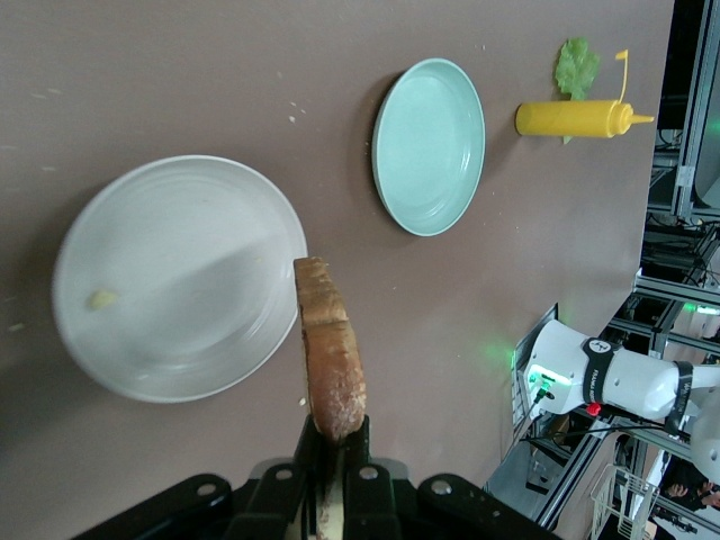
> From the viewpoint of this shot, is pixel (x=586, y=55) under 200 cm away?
Yep.
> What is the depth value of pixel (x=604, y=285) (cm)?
121.0 cm.
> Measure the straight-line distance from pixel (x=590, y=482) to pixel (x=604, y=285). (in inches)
35.9 in.
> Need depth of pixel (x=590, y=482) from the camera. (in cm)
166.1 cm.
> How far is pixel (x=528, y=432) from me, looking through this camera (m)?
1.035 m.
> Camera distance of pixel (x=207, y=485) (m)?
0.109 m.
